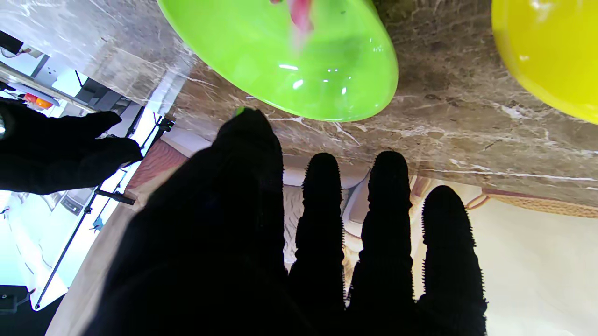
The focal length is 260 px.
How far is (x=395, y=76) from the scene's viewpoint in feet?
0.462

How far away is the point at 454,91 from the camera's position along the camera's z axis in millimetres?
209

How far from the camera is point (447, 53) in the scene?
0.577ft

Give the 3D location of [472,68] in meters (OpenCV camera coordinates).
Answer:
(0.120, -0.074, 0.179)

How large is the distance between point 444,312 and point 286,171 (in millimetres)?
495

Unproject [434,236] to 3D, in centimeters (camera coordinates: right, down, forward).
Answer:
(5.6, 2.7, 10.7)

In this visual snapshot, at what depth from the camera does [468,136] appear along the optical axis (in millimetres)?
266

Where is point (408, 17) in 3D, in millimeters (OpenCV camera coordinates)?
(67, -98, 160)

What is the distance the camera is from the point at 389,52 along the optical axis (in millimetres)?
124

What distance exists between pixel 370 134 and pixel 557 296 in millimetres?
264

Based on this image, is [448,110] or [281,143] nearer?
[448,110]

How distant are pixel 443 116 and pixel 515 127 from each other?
5.8 centimetres

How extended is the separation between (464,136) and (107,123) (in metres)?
0.348

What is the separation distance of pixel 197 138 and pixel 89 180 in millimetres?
601

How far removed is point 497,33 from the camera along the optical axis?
98mm

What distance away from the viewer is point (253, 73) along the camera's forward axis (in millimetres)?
200

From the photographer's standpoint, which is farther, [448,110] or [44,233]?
[44,233]

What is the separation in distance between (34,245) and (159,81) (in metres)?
2.328

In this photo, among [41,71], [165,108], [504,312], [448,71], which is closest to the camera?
[448,71]

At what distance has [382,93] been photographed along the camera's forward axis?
0.158 metres

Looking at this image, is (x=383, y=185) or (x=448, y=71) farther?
(x=448, y=71)

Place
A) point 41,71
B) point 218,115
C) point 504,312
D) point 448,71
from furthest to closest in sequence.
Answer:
point 41,71, point 218,115, point 504,312, point 448,71

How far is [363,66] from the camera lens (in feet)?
0.522
